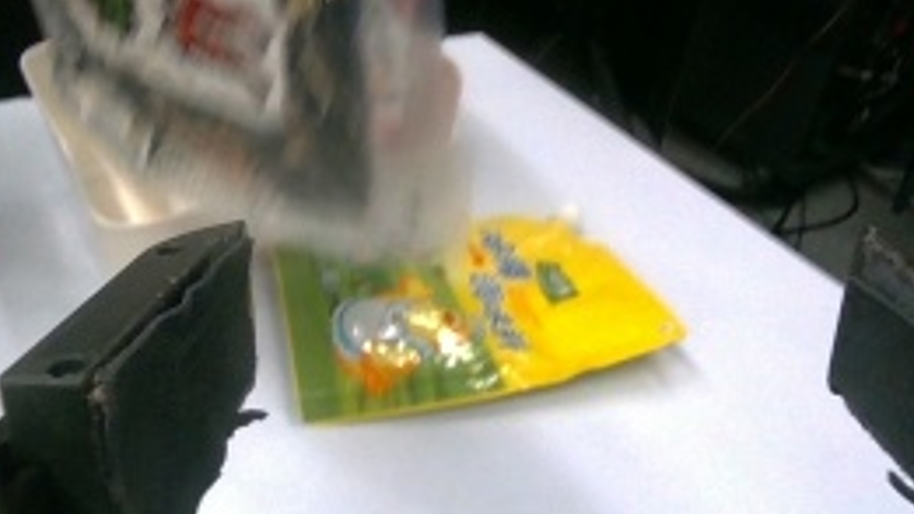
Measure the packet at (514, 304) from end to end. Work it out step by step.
Real size ≈ 19.8 cm
Edge pixels: (288, 342), (641, 284)
Apparent size = √((641 - 288)² + (342 - 284)²) = 358 px
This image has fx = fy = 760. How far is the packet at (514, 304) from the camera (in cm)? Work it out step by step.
Distance from the camera = focal length · real size / apparent size = 760 · 19.8 / 358 = 42.0 cm
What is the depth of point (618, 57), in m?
1.69
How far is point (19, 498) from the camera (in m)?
0.06
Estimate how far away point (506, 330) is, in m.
0.40
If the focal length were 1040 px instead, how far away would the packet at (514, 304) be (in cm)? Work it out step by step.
Distance from the camera = focal length · real size / apparent size = 1040 · 19.8 / 358 = 57.5 cm
